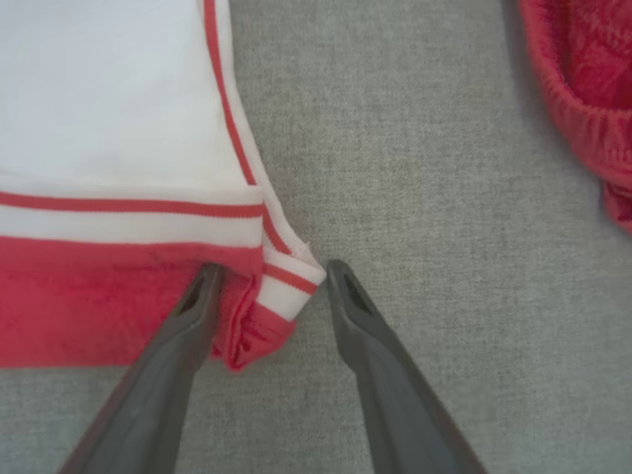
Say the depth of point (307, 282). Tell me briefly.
98 millimetres.
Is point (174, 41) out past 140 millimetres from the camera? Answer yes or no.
No
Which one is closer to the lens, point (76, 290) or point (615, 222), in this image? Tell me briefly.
I'd say point (76, 290).
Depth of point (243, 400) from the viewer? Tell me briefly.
95 millimetres from the camera.
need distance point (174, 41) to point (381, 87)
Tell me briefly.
I get 67 millimetres.
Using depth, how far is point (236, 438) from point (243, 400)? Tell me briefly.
I get 12 millimetres.
